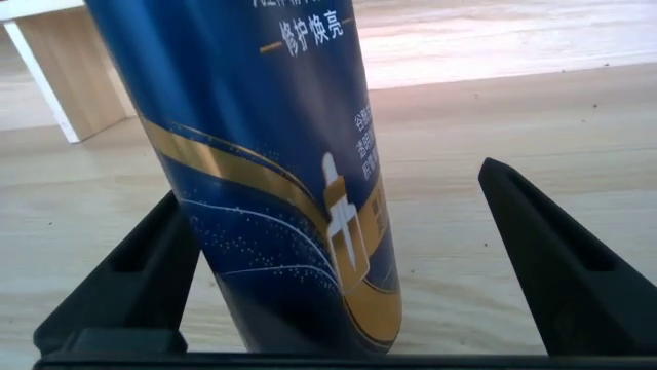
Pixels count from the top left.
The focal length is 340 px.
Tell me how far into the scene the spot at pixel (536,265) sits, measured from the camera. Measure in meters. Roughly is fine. 0.09 meters
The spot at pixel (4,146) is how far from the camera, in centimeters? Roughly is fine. 52 centimeters
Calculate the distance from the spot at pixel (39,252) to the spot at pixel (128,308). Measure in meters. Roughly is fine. 0.25 meters
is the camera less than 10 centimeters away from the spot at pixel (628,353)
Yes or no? yes
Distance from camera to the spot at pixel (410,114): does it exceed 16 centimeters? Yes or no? yes
